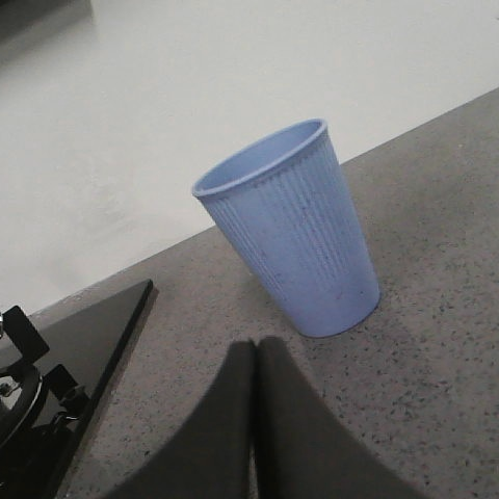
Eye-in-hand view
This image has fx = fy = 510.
How far is the pale blue ribbed cup at pixel <277, 198> from my fingertips? Close to 13.6 cm.
